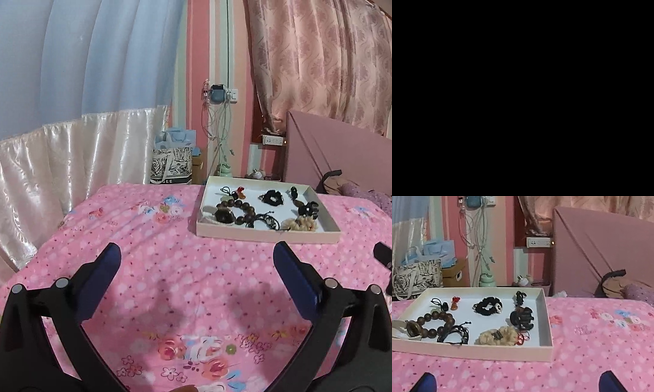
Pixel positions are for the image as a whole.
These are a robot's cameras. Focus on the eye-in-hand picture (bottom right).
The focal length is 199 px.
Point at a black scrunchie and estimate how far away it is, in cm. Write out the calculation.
Pixel: (488, 306)
Edge pixels: (473, 309), (501, 303)
Size in the image = sqrt((501 - 473)^2 + (309 - 303)^2) = 29 px
Physical size: about 7.1 cm
Distance from the camera = focal length * physical size / size in the image = 199 * 7.1 / 29 = 48.7 cm
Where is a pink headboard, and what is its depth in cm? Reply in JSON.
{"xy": [639, 254], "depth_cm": 109.9}
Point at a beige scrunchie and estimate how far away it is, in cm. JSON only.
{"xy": [498, 337], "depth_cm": 36.3}
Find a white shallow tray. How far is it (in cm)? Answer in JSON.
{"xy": [468, 352], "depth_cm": 32.8}
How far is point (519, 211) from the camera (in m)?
1.075
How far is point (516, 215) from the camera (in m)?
1.088
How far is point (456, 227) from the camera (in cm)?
110.7
